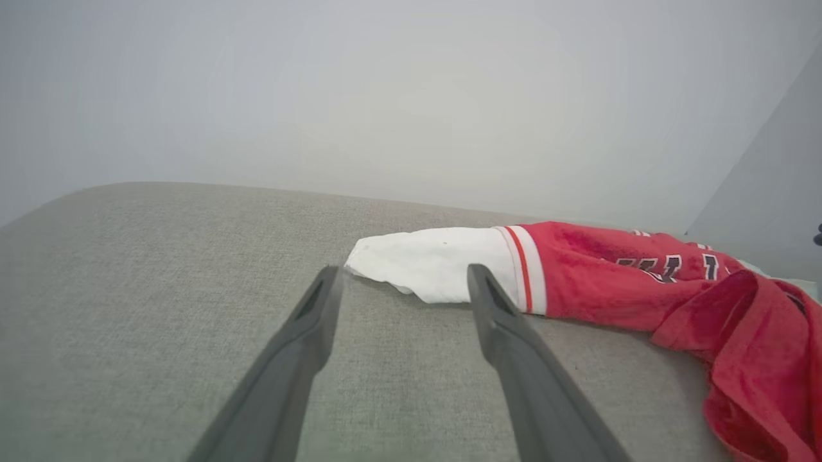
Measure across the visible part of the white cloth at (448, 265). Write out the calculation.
True size ≈ 12.3 cm
Edge pixels: (345, 265), (514, 265)
Apparent size = 514 - 345 = 169 px
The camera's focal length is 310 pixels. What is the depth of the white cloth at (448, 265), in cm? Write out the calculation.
Distance from the camera = focal length × true size / apparent size = 310 × 12.3 / 169 = 22.6 cm
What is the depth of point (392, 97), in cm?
47.9
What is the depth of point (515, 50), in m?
0.46
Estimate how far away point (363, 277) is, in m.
0.24
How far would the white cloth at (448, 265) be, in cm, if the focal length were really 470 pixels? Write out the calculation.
Distance from the camera = focal length × true size / apparent size = 470 × 12.3 / 169 = 34.2 cm
